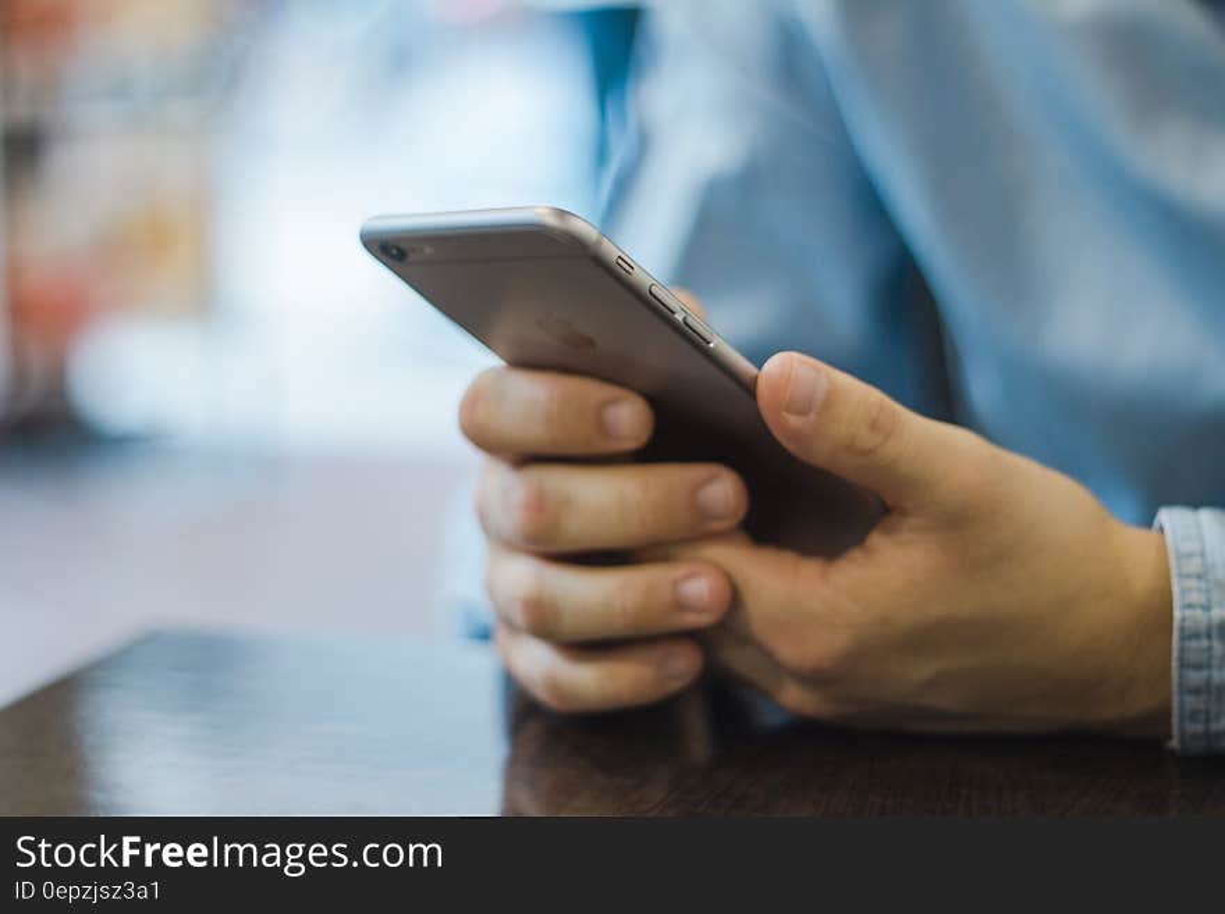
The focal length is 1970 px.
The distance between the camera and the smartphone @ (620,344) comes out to fifteen inches.
